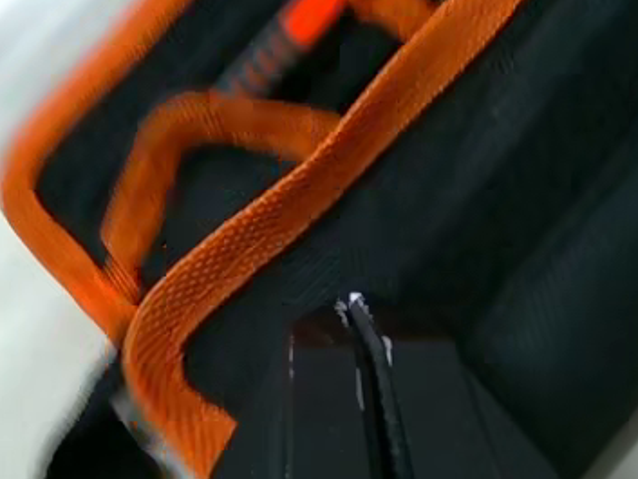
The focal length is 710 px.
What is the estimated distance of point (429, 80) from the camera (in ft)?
0.387

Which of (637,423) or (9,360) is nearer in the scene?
(637,423)

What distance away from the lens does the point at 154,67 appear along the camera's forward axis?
0.152 meters

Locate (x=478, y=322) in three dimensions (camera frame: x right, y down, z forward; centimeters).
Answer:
(2.2, 1.2, 9.9)

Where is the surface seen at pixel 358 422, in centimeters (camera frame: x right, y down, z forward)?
(0.4, 1.7, 6.6)

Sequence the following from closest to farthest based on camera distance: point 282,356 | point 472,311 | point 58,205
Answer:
point 282,356 → point 472,311 → point 58,205

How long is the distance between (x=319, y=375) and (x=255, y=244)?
4.5 cm

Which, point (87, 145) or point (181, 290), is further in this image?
point (87, 145)

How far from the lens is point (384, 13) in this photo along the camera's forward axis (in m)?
0.139

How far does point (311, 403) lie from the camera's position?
68 mm

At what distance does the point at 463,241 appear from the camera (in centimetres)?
10.4

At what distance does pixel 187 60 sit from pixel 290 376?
0.096m

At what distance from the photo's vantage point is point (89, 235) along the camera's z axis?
141 millimetres

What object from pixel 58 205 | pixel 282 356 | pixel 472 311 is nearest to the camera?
pixel 282 356

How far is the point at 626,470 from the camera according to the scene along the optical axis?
9.0 cm

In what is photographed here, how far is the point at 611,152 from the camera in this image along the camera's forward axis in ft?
0.344

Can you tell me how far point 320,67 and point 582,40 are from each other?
0.049 meters

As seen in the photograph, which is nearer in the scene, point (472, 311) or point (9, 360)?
point (472, 311)

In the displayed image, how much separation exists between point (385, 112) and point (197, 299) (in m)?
0.042

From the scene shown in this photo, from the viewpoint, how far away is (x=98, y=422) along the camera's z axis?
116mm

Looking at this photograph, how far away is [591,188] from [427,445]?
2.16 inches

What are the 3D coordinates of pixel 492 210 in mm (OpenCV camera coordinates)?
(25, -4, 105)

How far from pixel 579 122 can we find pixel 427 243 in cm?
2.8
